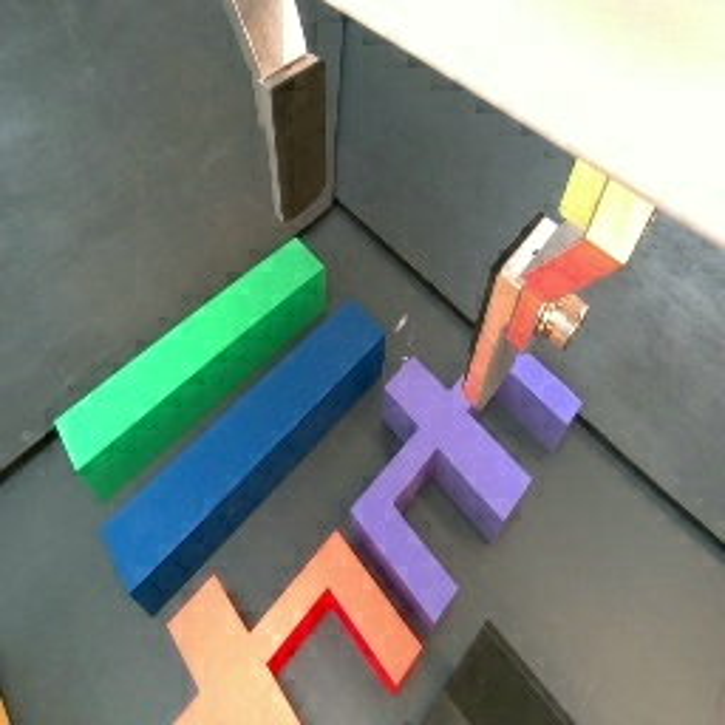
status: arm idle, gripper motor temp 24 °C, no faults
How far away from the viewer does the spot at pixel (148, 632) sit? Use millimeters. 260 millimeters.
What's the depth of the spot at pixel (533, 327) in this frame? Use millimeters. 115 millimeters.
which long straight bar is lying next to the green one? the blue bar
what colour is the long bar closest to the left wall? bright green
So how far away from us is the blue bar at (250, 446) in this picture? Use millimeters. 276 millimeters.
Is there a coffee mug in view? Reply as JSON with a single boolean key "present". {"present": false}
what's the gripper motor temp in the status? The gripper motor temperature is 24 °C.
